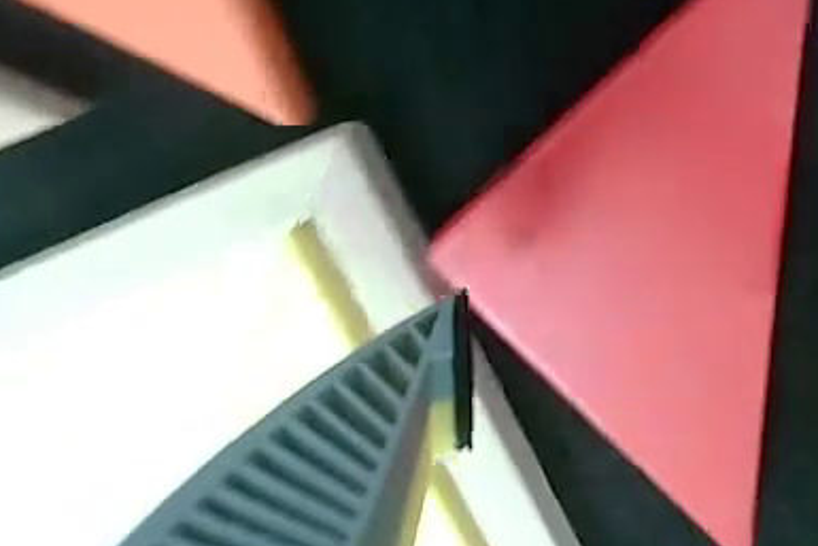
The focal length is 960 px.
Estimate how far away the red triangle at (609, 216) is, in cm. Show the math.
Real size ~ 4.4 cm
Opposite edges: (471, 202), (780, 234)
Size in the image = sqrt((780 - 471)**2 + (234 - 202)**2) = 311 px
Distance = focal length * real size / size in the image = 960 * 4.4 / 311 = 13.6 cm
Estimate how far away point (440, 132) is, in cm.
14.0
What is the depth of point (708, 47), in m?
0.13
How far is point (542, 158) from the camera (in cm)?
13.8
